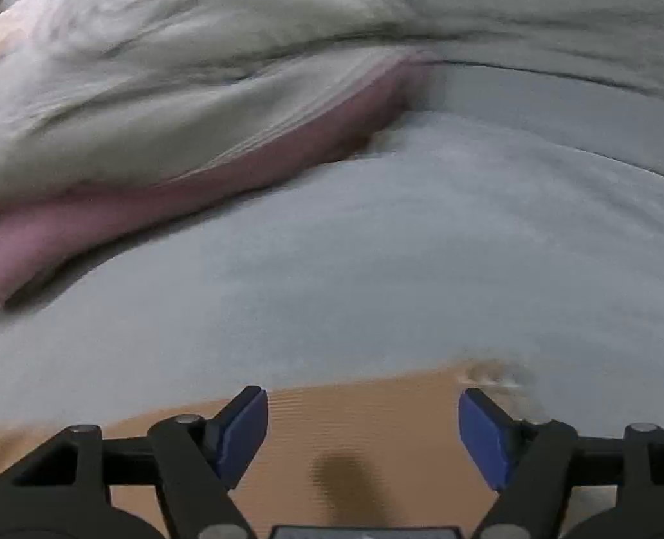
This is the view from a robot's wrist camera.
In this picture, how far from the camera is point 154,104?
Roughly 360 millimetres from the viewpoint.
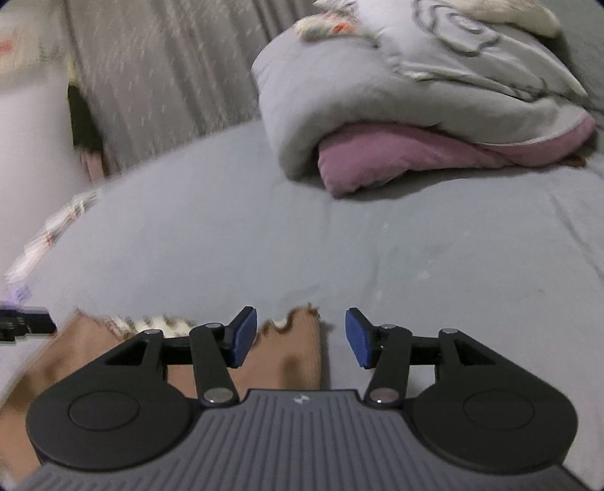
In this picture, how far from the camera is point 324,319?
Roughly 201 millimetres from the viewpoint.
